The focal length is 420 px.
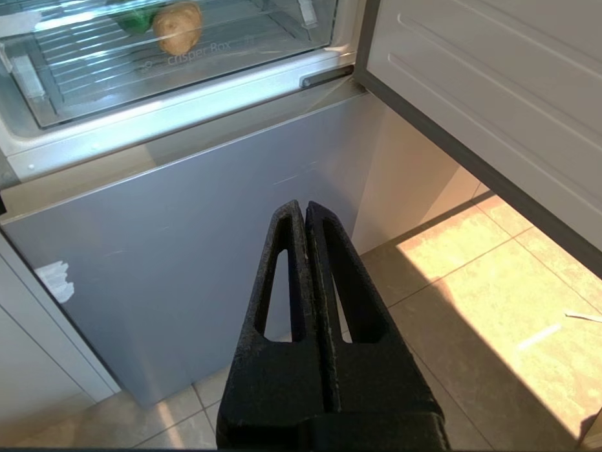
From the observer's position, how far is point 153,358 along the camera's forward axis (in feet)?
2.865

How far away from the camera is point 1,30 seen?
40.1cm

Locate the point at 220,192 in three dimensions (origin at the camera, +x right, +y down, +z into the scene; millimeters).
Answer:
(-127, -52, 642)

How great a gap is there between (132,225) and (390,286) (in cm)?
91.1

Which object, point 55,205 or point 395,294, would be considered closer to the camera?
point 55,205

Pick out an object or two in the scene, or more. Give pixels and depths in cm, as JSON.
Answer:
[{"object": "bottom silver panel", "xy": [189, 228], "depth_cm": 65.4}, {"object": "green pepper", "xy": [132, 19], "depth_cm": 47.9}, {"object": "tan-brown bun", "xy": [178, 26], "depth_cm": 51.3}, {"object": "tiled floor", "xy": [500, 298], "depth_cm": 131.2}, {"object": "fridge drawer", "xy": [163, 66], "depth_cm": 53.0}]

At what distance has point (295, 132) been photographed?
0.648 metres

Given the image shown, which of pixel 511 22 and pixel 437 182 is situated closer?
pixel 511 22

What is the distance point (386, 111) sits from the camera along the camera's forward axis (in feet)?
2.435

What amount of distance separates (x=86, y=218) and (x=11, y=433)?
0.745 metres

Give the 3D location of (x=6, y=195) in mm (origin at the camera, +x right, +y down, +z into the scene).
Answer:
(-368, -37, 488)

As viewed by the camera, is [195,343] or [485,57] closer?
[485,57]

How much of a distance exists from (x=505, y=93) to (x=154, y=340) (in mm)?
739

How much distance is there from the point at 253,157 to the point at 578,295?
121.2 centimetres

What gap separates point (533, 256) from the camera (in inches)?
55.80

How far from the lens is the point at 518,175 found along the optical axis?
478mm

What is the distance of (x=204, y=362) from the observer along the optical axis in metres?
1.025

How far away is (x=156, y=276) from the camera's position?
2.270 ft
